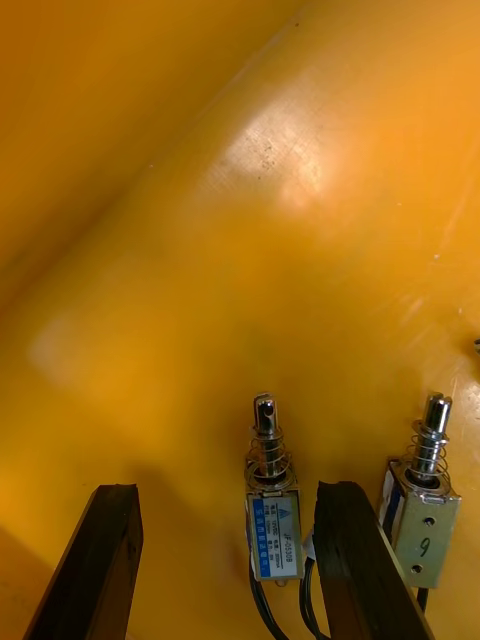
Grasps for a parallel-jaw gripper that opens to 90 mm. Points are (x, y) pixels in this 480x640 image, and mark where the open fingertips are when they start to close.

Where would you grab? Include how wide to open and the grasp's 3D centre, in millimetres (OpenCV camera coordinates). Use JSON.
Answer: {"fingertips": [[204, 481], [335, 471]], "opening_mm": 37, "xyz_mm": [11, 46, 109]}

